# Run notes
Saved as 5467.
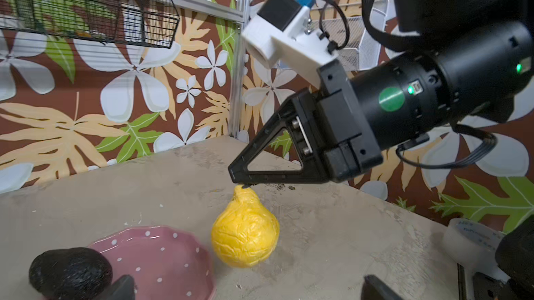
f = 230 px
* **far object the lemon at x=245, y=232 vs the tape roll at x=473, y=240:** The tape roll
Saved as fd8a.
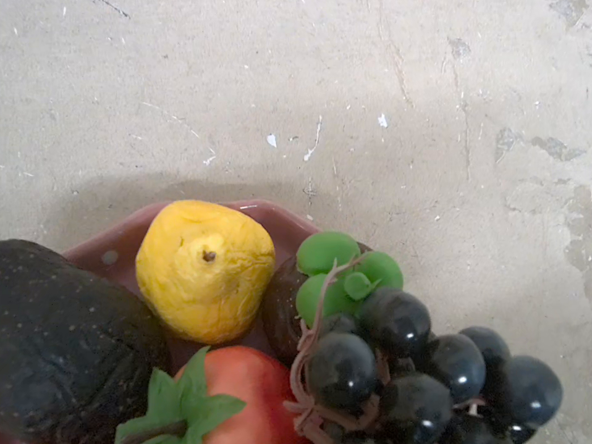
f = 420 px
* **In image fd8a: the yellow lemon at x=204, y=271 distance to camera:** 5.7 inches
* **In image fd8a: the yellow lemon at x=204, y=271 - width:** 1.9 inches
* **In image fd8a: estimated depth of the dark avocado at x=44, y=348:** 5.1 inches
